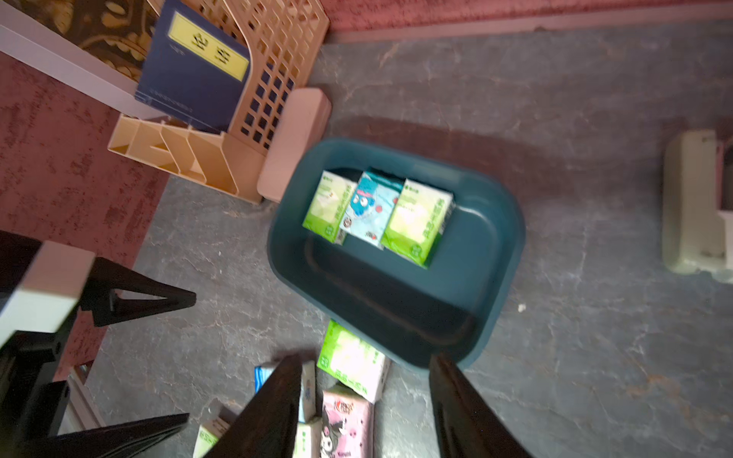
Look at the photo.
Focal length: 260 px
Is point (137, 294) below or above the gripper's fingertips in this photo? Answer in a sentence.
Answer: In the photo, point (137, 294) is above the gripper's fingertips.
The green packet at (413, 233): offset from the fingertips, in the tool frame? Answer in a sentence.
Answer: It's 5.1 cm right, 3.7 cm down and 16.9 cm forward.
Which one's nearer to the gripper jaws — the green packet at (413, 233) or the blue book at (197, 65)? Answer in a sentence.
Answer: The answer is the green packet.
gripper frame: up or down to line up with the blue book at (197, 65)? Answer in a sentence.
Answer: In gripper coordinates, pointing straight at the blue book at (197, 65) requires the gripper to move up.
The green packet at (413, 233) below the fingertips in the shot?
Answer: No.
